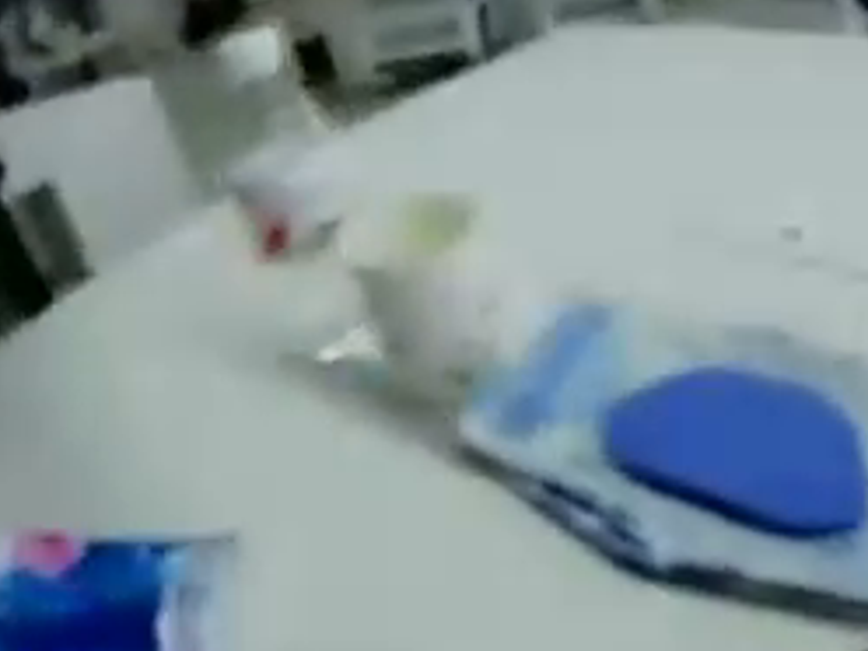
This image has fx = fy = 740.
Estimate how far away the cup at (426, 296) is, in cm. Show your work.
Physical span ≈ 5.9 cm
Opposite edges: (373, 322), (496, 263)
Span in the image = √((496 - 373)² + (322 - 263)²) = 136 px
Depth = focal length × physical span / span in the image = 740 × 5.9 / 136 = 32.1 cm
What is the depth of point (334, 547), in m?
0.287
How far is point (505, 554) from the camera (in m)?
0.265
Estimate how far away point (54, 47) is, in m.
4.615
